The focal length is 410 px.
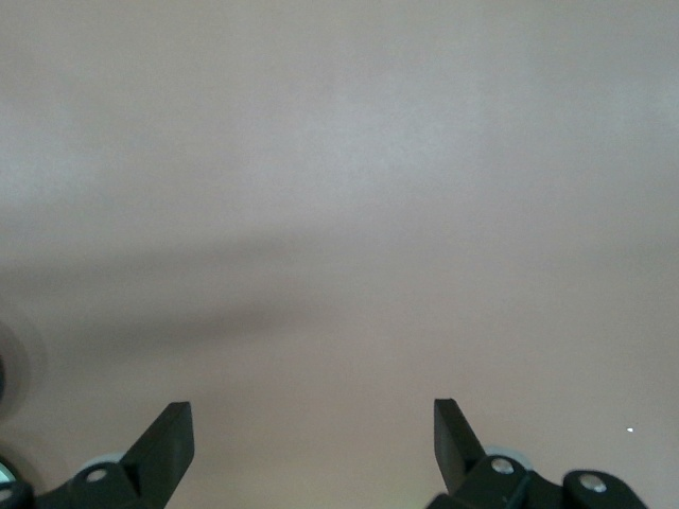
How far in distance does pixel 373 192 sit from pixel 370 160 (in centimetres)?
4.3

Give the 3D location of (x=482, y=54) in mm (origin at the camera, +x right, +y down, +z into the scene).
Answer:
(186, -267, 540)

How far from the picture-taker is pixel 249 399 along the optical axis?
1.964 ft

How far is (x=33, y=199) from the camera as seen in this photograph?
0.532m

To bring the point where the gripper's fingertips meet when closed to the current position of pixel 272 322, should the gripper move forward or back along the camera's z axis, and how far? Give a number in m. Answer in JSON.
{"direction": "forward", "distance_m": 0.418}

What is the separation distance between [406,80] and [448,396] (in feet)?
1.502

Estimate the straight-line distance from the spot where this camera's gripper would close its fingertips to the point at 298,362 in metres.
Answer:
0.444

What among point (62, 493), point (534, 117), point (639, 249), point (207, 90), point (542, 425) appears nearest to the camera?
point (62, 493)

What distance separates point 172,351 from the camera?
579mm

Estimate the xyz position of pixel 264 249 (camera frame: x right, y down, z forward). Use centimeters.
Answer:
(-10.6, -0.9, 56.4)

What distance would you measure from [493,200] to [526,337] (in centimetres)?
21.4

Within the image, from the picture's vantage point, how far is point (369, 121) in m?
0.545

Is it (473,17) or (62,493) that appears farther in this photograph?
(473,17)

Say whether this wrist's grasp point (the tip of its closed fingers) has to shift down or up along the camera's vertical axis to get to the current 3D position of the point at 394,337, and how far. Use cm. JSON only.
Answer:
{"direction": "down", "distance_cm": 5.9}

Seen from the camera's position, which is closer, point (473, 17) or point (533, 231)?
point (473, 17)

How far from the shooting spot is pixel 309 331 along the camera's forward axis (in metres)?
0.587

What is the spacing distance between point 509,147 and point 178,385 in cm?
57.5

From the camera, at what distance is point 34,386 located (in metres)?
0.574

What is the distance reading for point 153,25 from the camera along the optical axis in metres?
0.507

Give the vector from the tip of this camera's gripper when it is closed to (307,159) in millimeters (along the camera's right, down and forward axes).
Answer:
(-35, -189, 384)

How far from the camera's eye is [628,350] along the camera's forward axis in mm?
629

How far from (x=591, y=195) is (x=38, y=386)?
0.831 m

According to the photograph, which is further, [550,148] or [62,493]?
[550,148]

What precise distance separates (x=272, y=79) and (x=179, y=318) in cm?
34.7

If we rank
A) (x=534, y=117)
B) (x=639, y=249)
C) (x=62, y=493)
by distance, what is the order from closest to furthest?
(x=62, y=493), (x=534, y=117), (x=639, y=249)

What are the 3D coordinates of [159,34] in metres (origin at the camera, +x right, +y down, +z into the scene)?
(-0.228, -0.278, 0.509)

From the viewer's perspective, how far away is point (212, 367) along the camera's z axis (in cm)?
58.7
